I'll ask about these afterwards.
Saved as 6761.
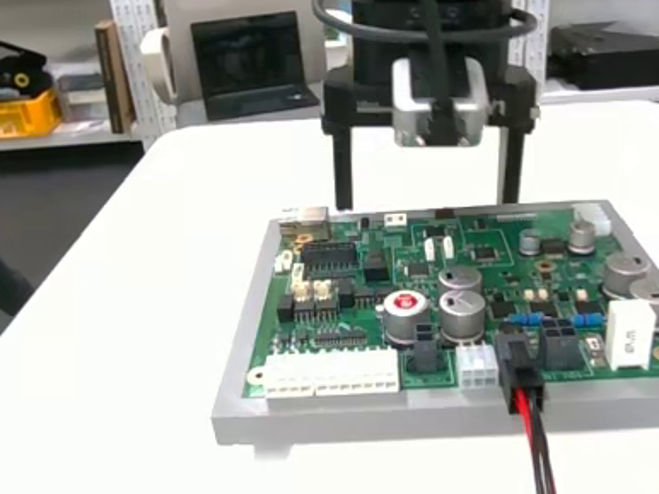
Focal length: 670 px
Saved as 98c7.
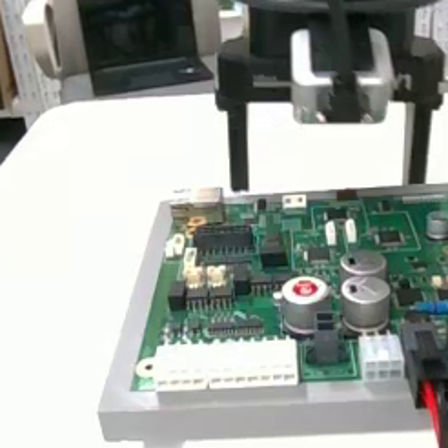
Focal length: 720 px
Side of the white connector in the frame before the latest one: right.
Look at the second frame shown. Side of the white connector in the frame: right.
